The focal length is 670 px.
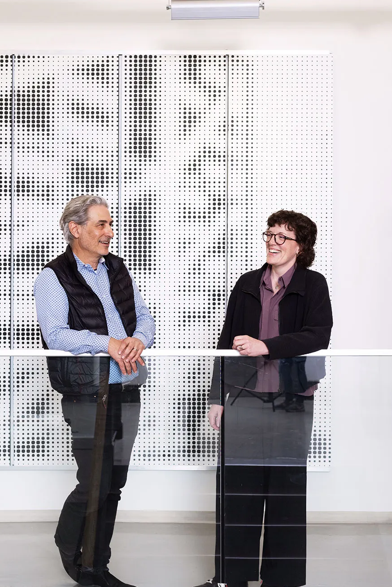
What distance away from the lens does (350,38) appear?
4.47 meters

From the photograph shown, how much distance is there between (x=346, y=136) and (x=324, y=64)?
49cm

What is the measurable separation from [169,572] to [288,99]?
298 cm

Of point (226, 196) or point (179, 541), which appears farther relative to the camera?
point (226, 196)

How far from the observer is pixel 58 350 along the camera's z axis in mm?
2943

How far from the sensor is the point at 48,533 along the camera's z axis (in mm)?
3028

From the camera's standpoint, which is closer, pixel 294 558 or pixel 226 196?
pixel 294 558

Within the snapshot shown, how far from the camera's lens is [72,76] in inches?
173

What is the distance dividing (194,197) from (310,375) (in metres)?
1.85

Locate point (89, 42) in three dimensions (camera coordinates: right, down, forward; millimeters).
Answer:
(-708, -1677, 4443)

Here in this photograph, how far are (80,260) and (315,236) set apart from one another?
1156mm

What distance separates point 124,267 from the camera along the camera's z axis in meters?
3.38

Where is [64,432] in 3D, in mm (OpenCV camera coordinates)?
(-588, 620, 2977)

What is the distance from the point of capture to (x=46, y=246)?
175 inches

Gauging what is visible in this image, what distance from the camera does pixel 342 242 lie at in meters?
4.49

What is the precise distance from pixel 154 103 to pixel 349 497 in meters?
2.76

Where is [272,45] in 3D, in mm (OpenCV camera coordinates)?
(514, -1657, 4473)

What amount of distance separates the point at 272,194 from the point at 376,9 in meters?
1.42

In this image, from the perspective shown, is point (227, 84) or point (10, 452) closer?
point (10, 452)

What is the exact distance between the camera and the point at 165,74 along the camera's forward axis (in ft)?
14.5

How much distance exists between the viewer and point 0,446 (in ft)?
9.75
